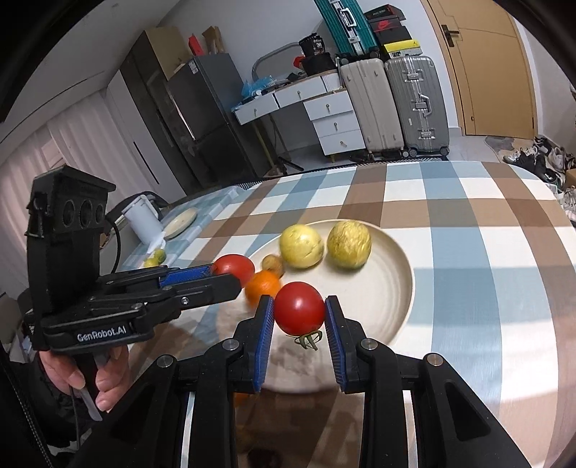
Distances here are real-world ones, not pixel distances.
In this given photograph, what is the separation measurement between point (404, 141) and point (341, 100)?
21.43 inches

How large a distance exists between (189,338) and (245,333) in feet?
0.68

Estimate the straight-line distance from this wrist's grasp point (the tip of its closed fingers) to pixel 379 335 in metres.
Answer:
0.08

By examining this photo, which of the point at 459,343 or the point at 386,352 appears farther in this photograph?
the point at 459,343

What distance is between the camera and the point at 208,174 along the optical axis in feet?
7.64

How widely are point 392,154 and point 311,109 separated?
2.269 ft

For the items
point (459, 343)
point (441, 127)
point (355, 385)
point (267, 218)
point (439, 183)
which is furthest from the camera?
point (441, 127)

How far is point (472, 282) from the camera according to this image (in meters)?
0.16

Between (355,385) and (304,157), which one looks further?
(304,157)

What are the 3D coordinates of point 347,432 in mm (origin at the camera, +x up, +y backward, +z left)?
(-132, -115, -36)

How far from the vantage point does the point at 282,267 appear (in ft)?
0.83

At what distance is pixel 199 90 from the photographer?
58.16 inches

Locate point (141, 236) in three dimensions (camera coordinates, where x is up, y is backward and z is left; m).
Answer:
(0.065, -0.915, 0.794)

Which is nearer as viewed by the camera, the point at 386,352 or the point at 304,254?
the point at 386,352

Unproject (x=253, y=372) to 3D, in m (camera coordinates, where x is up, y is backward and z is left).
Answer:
(-0.042, -0.066, 0.015)

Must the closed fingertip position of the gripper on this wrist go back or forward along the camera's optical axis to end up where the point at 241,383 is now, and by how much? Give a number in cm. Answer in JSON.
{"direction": "back", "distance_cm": 6.7}

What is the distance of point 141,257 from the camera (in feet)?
2.75

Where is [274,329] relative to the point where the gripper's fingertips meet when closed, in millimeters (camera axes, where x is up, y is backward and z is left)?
(-43, -78, 24)

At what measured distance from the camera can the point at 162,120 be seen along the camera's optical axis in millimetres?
1902

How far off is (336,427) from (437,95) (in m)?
1.67

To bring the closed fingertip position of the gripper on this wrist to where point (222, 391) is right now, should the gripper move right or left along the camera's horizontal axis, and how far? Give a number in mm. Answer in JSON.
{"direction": "left", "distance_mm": 23}

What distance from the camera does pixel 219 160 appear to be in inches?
80.64

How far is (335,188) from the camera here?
389mm

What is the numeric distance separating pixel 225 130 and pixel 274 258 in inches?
76.79

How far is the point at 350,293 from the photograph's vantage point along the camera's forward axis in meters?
0.21

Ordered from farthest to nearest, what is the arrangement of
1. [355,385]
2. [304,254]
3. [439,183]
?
[439,183] > [304,254] > [355,385]

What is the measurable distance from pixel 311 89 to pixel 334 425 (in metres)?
1.75
